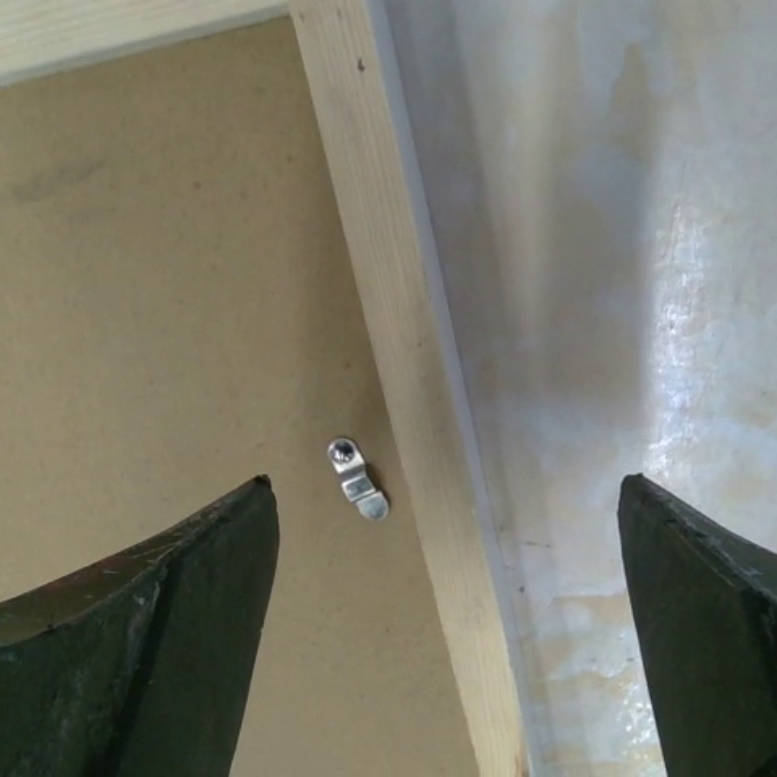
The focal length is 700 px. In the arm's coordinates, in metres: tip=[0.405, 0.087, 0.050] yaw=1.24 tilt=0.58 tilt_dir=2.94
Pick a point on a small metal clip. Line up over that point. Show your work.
Small metal clip: at (356, 479)
Going straight down, the gripper lands at: (453, 466)
Error right in the picture ≈ -0.026 m
Error up in the picture ≈ -0.012 m
Picture right, in the arm's axes = (cos(yaw), sin(yaw)) = (cos(1.24), sin(1.24)) = (0.325, 0.946)
Picture up, in the arm's axes = (-sin(yaw), cos(yaw)) = (-0.946, 0.325)
Move = error right × picture right + error up × picture up = -0.026 × (0.325, 0.946) + (-0.012) × (-0.946, 0.325) = (0.003, -0.028) m
New position = tip + move = (0.405, 0.087) + (0.003, -0.028) = (0.408, 0.059) m
Length of the move = √(0.003² + (-0.028)²) = 0.028 m
Lined up before moving (within 0.02 m)? 0.028 ≥ 0.02, so no
